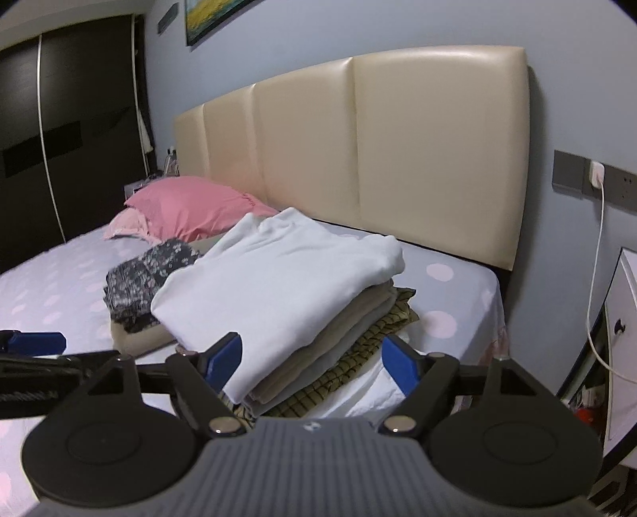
est. distance the spot at (120, 267) to the spot at (161, 175) (mm): 1581
distance from camera to the spot at (102, 228) (mm): 1332
the spot at (449, 379) distance from viewpoint (mm): 75
